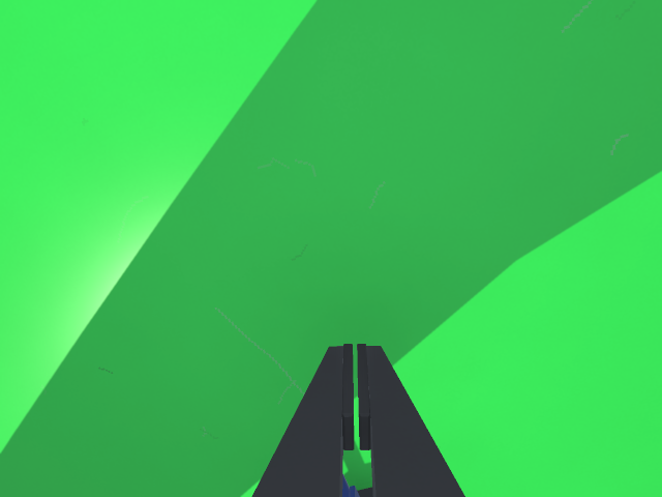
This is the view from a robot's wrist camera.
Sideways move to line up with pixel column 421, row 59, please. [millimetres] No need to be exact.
14 to the right
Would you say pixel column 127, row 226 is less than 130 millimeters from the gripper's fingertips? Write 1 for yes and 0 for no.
1
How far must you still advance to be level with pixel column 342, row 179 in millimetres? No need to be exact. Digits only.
9
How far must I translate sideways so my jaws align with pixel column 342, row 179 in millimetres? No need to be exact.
4 to the left
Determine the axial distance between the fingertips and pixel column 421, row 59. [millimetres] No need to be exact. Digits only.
8
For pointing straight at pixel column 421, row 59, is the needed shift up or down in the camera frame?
up
